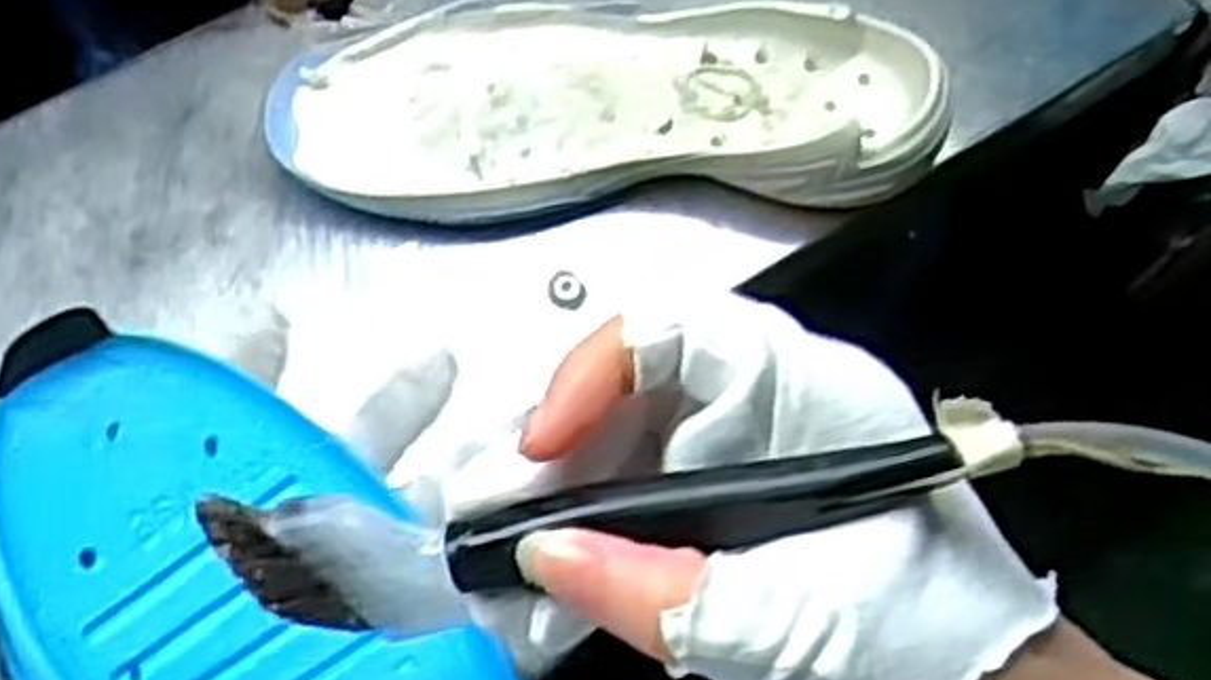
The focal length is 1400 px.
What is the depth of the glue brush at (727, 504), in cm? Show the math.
Edge pixels: (221, 556), (1026, 452)
Physical size across the line of sight ≈ 16.2 cm
Apparent size = √((1026 - 221)² + (556 - 452)²) = 812 px
Depth = focal length · physical size / apparent size = 1400 · 16.2 / 812 = 27.9 cm
